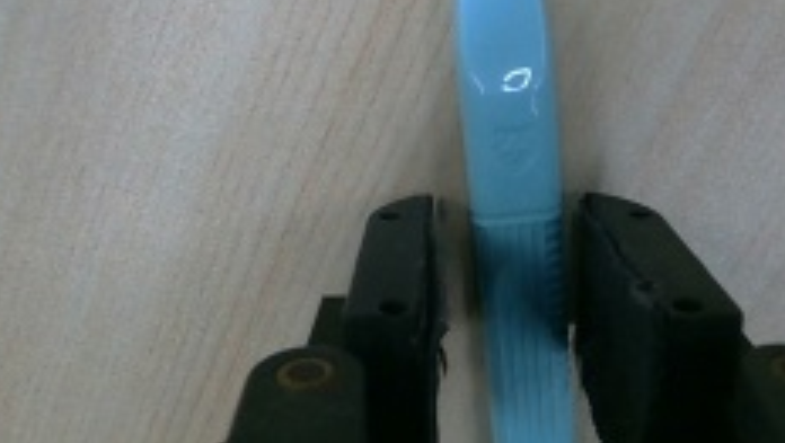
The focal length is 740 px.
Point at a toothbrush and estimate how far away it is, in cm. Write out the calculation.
Pixel: (502, 38)
Edge pixels: (471, 206), (559, 199)
Size in pixels = √((559 - 471)² + (206 - 199)²) = 88 px
True size ≈ 1.1 cm
Depth = focal length · true size / size in pixels = 740 · 1.1 / 88 = 9.3 cm
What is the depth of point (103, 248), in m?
0.111
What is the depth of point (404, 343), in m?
0.069
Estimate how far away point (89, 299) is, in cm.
11.3
